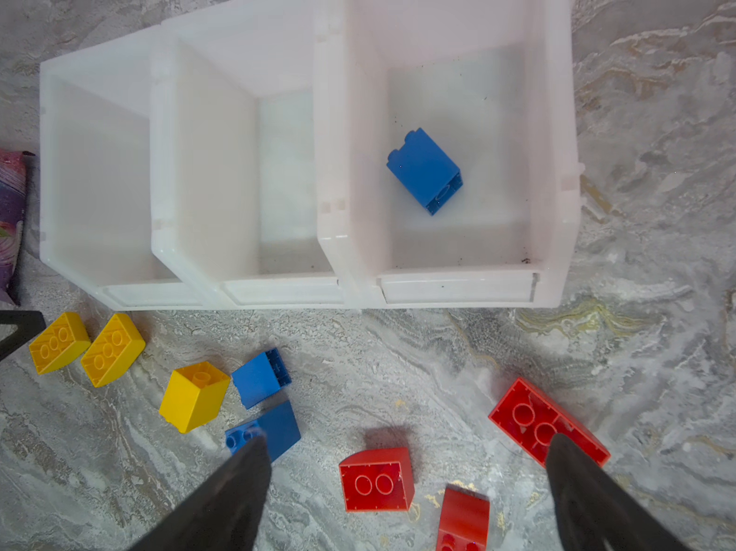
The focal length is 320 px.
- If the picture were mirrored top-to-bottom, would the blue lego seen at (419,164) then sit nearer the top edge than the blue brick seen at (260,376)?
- No.
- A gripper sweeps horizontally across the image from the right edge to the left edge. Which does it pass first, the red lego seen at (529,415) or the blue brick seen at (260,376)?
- The red lego.
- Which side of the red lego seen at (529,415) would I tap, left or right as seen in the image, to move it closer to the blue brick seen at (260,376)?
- Right.
